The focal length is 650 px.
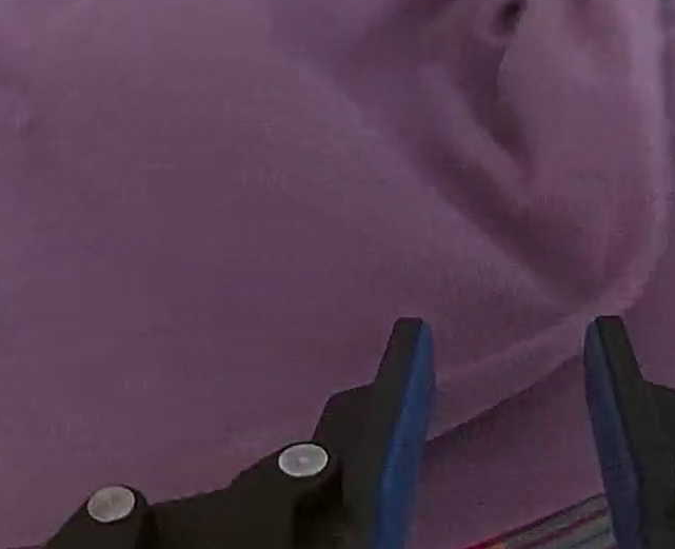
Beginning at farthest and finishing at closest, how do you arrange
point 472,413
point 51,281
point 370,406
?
point 51,281
point 472,413
point 370,406

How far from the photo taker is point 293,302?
158 millimetres

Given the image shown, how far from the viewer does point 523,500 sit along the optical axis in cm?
14.2

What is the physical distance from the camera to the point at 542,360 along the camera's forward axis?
0.14 metres

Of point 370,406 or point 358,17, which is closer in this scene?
point 370,406

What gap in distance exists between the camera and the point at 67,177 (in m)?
0.18

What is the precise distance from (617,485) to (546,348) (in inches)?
2.52

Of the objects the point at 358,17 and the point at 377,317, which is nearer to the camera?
the point at 377,317

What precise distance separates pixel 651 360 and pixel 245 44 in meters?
0.14

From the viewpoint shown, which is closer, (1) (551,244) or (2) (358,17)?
(1) (551,244)

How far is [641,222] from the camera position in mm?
148

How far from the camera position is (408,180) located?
16.5 centimetres

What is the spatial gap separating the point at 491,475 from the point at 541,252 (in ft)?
0.19

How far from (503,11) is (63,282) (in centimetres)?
15.9

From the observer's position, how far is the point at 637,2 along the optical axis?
169 millimetres

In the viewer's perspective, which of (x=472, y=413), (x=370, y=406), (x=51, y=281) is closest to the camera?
(x=370, y=406)

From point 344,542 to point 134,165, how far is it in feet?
0.43

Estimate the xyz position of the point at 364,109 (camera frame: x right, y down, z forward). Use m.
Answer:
(0.007, -0.045, 0.174)

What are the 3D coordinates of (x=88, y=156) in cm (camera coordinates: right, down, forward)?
(-7.4, -3.1, 17.8)

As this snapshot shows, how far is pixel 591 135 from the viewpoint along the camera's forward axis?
6.13 inches

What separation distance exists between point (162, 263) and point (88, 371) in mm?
34

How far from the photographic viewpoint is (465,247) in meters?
0.16

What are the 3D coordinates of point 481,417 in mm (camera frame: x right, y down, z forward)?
(33, 35, 150)
